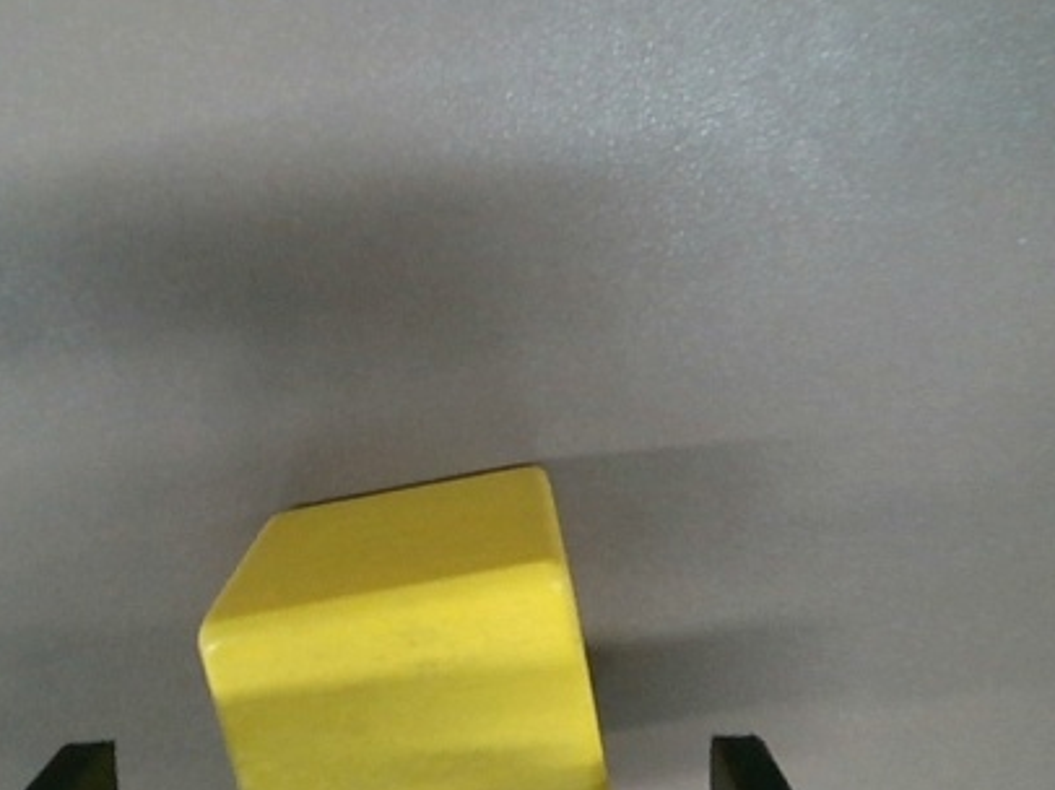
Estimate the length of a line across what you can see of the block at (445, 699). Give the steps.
Real size ≈ 5.0 cm
Edge pixels: (227, 742), (589, 672)
Apparent size = √((589 − 227)² + (742 − 672)²) = 369 px
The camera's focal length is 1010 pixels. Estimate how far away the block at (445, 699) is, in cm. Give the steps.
Distance from the camera = focal length × real size ÷ apparent size = 1010 × 5.0 ÷ 369 = 13.7 cm
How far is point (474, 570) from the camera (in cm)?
13.7
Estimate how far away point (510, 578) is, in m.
0.14
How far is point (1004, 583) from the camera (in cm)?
18.5
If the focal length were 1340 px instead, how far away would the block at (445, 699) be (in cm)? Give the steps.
Distance from the camera = focal length × real size ÷ apparent size = 1340 × 5.0 ÷ 369 = 18.2 cm
